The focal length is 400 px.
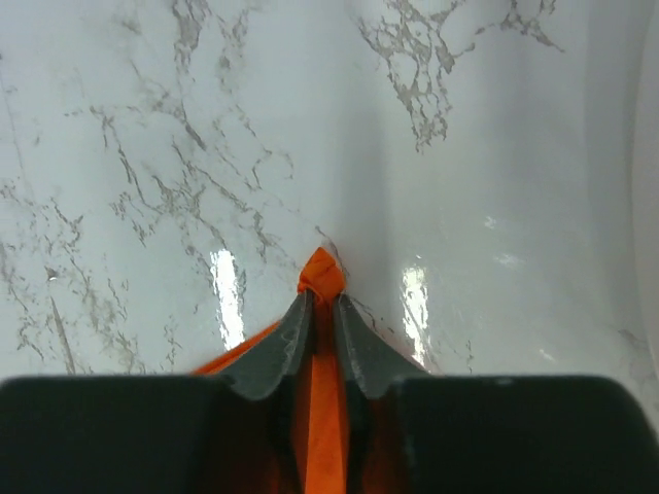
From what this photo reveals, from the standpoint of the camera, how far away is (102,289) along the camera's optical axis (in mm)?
158

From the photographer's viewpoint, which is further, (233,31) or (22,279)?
(22,279)

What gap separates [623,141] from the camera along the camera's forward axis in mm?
138

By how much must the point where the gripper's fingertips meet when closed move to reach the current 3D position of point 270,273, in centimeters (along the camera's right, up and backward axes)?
(-2.0, 1.1, -0.4)

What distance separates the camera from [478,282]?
0.15 metres

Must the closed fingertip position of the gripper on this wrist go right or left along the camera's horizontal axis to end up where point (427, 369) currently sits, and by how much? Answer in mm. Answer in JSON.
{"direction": "right", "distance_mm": 41}

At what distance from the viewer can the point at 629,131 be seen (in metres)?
0.14

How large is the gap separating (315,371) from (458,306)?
0.194ft

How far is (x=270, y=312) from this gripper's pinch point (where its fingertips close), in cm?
2.2

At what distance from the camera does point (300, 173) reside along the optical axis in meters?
0.15

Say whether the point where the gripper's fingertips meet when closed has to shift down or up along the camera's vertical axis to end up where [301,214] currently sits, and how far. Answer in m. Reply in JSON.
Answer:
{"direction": "up", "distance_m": 0.033}

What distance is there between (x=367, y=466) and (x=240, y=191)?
4.27 inches

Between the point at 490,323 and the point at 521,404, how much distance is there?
129mm

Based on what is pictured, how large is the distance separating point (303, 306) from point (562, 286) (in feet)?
0.32

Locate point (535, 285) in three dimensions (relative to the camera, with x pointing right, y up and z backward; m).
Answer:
(0.077, -0.014, -0.148)

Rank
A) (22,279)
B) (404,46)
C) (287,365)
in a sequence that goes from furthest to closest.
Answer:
(22,279) > (404,46) > (287,365)

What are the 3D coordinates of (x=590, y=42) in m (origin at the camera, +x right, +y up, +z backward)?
(0.088, 0.069, -0.133)

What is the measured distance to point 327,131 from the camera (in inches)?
5.62

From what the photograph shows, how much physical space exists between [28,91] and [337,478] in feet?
0.61

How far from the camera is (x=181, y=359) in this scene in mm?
161

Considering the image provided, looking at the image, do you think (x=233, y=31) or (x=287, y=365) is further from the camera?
(x=233, y=31)

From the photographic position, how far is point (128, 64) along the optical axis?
0.14 m

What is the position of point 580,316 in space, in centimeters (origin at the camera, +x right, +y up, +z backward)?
(9.5, -2.6, -15.0)

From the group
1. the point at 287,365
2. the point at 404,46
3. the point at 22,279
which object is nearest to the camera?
the point at 287,365

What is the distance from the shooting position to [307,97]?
0.14 meters

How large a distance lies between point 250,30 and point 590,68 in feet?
0.38

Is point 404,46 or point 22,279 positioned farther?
point 22,279
